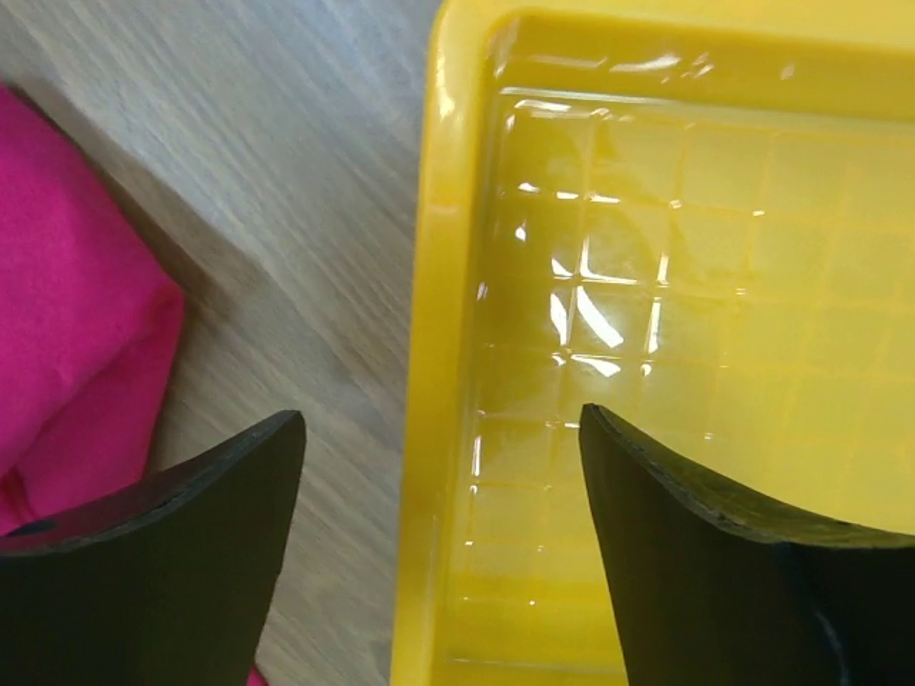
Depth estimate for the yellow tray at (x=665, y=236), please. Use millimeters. The yellow tray has a depth from the camera of 184 millimeters.
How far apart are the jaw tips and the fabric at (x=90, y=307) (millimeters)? The Euclidean distance from the gripper fingertips to the fabric at (x=90, y=307) is 96 millimeters.
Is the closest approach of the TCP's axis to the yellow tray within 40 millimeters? no
